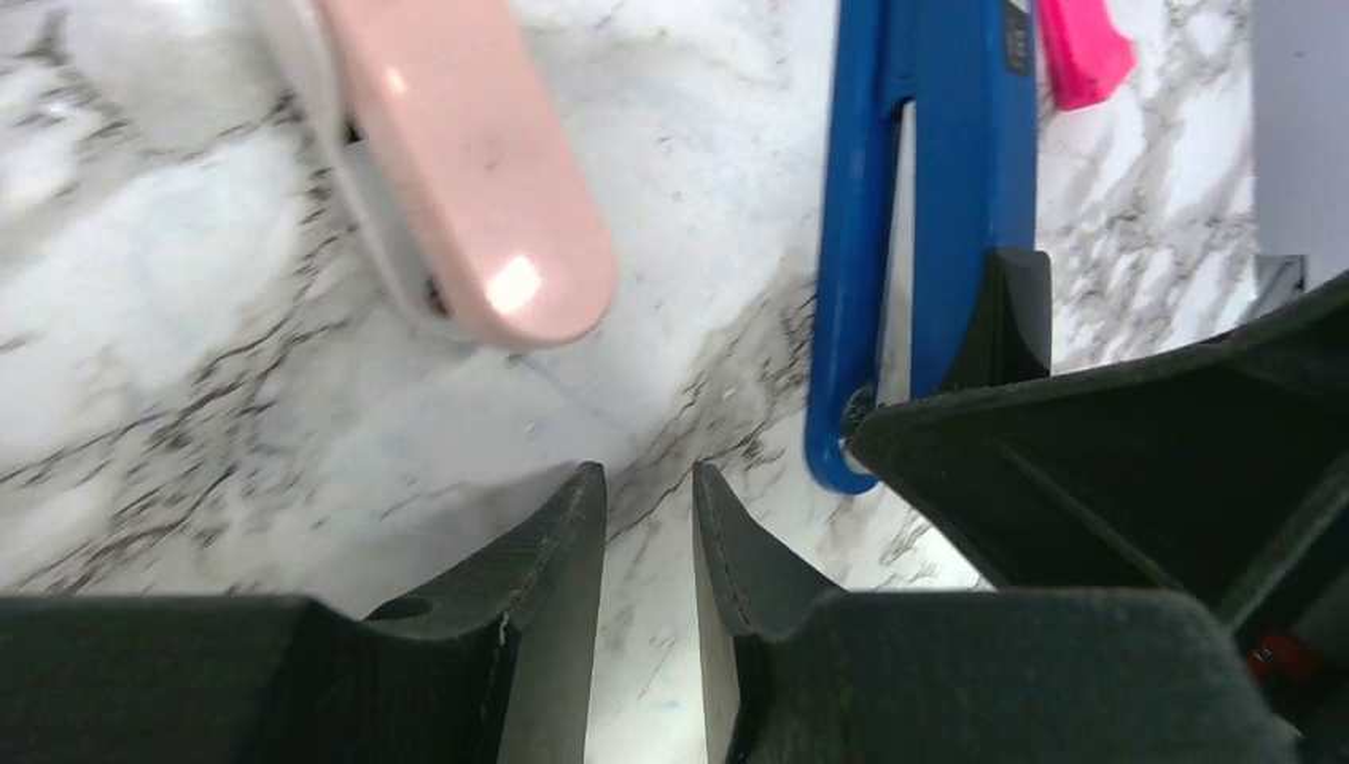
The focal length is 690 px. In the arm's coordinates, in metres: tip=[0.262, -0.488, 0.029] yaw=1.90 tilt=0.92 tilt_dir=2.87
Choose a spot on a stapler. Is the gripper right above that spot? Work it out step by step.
Stapler: pixel (409, 72)
Going straight down, the gripper lands at: (620, 466)
Gap right in the picture ≈ -0.053 m
Gap up in the picture ≈ 0.068 m
Picture right, in the arm's axes = (cos(yaw), sin(yaw)) = (cos(1.90), sin(1.90)) = (-0.323, 0.946)
Picture up, in the arm's axes = (-sin(yaw), cos(yaw)) = (-0.946, -0.323)
Move = gap right × picture right + gap up × picture up = -0.053 × (-0.323, 0.946) + 0.068 × (-0.946, -0.323) = (-0.047, -0.072) m
Goal = tip + move = (0.262, -0.488) + (-0.047, -0.072) = (0.215, -0.560) m
Length of the move = √((-0.047)² + (-0.072)²) = 0.086 m
Lined up (within 0.02 m)? 0.086 ≥ 0.02, so no
